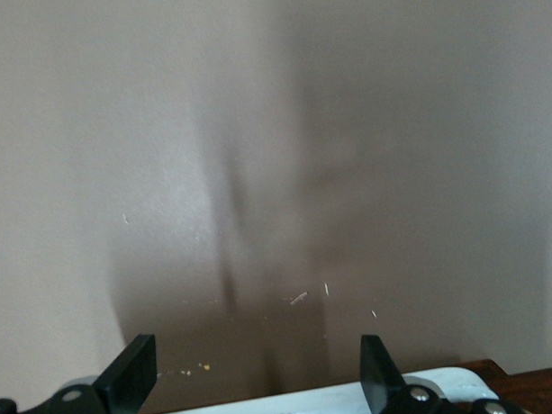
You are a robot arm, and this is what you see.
### Of the point at (365, 155) and the spot near (305, 402), which lies nearer to the camera? Answer in JSON.
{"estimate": "spot near (305, 402)"}

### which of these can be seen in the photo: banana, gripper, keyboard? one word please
gripper

### Estimate, in the real 3D scene, the distance from the point at (365, 155) to the spot near (305, 402). (in millimeters) Answer in JSON.
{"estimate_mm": 181}

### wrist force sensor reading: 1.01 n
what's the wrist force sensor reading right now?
1.01 n

### distance from camera to the point at (262, 392)? (in millimeters) Answer in JSON.
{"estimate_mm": 303}

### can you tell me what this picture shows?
a shiny greyish surface with blurry brown reflections and a few small specks, with two black gripper fingers, a white strip and something dark brown along the bottom edge.

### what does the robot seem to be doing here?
not clear, maybe cleaning a surface

